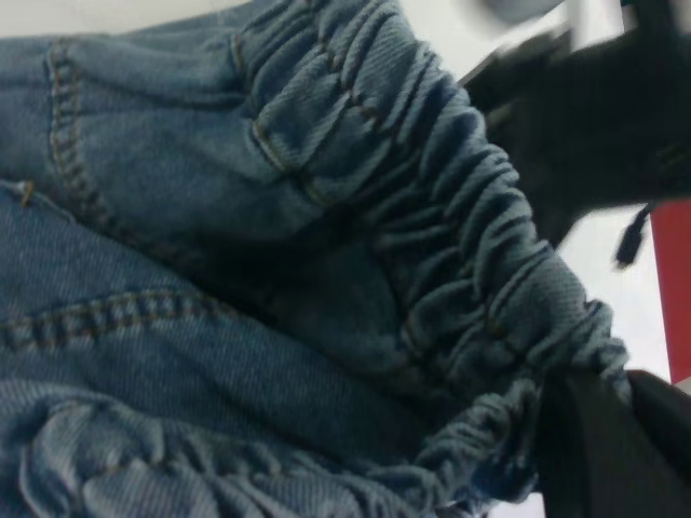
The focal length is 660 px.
What's the distance from my viewpoint to the point at (118, 24)?
a: 0.35 m
b: 0.68 m
Answer: a: 0.35 m
If I'm looking through this camera, how far away is the point at (656, 430)?
a: 0.22 m
b: 0.10 m
Answer: b: 0.10 m
How far is the point at (659, 328) from where the picture was taken?
a: 1.58 m
b: 0.33 m
c: 0.15 m
d: 0.72 m
Answer: d: 0.72 m
Of the point at (140, 24) and the point at (636, 281), which one is farther from the camera?
a: the point at (140, 24)
b: the point at (636, 281)
Answer: b: the point at (636, 281)
what is distance of the point at (614, 492) to the camera
a: 0.08 m
b: 0.13 m
c: 0.06 m
Answer: a: 0.08 m
At what distance from the camera does the point at (611, 439) appear?
a: 0.19 m
b: 0.10 m
Answer: b: 0.10 m
Length of the straight line joining the point at (118, 24) and the point at (611, 439)?
a: 1.54 m
b: 0.71 m
c: 0.33 m
Answer: c: 0.33 m
